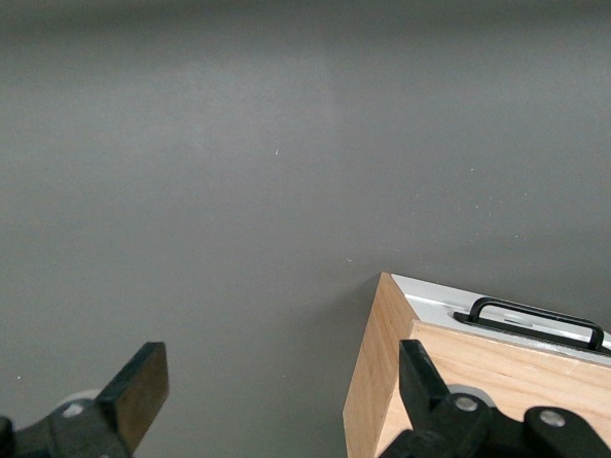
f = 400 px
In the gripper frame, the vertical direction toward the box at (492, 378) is down.
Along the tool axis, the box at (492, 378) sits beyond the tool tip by 26.3cm.
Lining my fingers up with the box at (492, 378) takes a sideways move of 21.2cm right.
